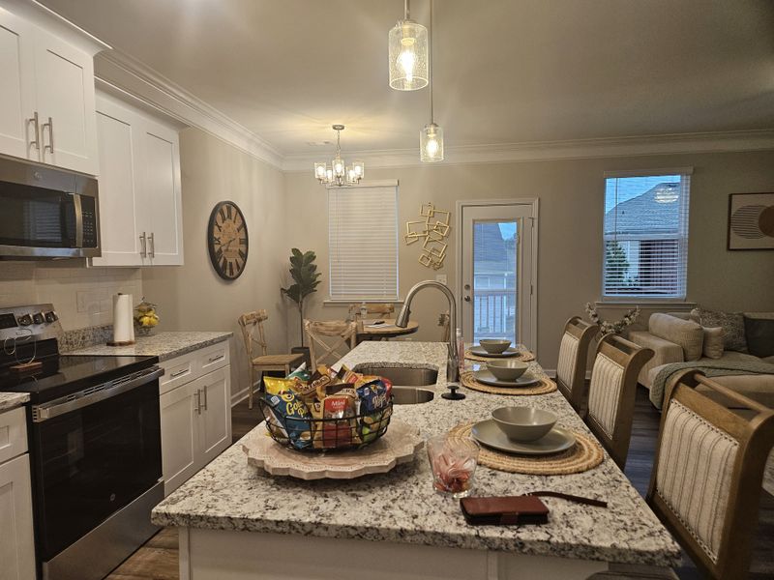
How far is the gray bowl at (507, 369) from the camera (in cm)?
179.9
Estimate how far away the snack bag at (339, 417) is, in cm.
103.7
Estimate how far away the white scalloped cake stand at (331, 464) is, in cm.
103.8
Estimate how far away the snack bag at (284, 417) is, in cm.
103.8
